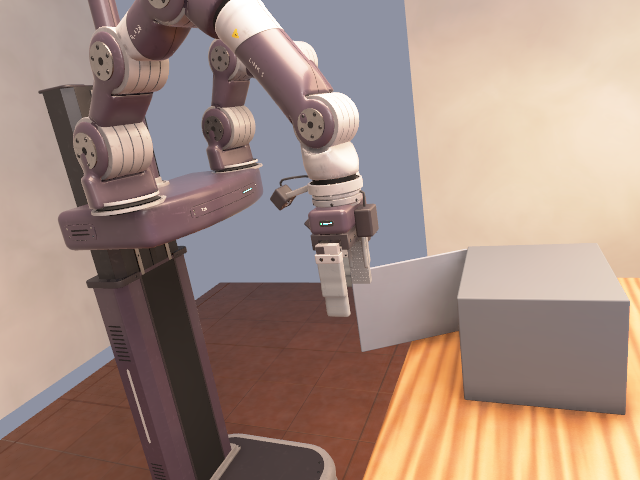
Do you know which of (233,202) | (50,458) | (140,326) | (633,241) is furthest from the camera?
(50,458)

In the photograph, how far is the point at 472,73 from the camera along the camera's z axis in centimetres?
176.5

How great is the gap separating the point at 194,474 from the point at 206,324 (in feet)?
5.722

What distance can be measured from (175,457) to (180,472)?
48 mm

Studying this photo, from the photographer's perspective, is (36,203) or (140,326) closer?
(140,326)

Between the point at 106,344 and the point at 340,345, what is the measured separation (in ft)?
4.844

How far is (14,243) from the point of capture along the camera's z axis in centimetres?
229.9

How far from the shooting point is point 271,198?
0.625 metres

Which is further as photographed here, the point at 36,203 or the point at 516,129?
the point at 36,203

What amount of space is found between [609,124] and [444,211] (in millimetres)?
671

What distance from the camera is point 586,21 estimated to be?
158.7 cm

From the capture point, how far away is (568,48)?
1.630 meters

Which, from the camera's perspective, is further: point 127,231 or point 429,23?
point 429,23

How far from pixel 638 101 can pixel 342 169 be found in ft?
5.184

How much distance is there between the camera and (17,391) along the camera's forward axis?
2.287 m

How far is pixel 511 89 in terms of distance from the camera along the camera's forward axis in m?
1.734

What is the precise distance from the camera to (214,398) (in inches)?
51.16

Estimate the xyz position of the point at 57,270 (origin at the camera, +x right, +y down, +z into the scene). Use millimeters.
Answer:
(-1447, 168, 2512)

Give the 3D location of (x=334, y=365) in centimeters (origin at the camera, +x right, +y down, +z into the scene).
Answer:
(7.1, 61.1, 221.9)

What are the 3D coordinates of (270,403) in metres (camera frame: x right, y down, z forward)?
(-0.218, 0.719, 2.003)

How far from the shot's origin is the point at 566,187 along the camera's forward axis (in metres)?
1.772

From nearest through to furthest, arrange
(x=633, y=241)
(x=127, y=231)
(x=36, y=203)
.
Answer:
(x=127, y=231)
(x=633, y=241)
(x=36, y=203)

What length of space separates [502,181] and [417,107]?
1.505 ft
